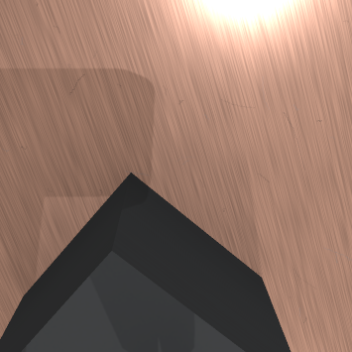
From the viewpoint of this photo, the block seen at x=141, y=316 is 11 centimetres away.
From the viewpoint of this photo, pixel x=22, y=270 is 17 centimetres away.
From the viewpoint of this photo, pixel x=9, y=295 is 17 centimetres away.
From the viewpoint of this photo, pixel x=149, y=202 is 15 centimetres away.
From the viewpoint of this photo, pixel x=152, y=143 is 16 centimetres away.
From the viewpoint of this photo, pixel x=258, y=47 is 15 centimetres away.
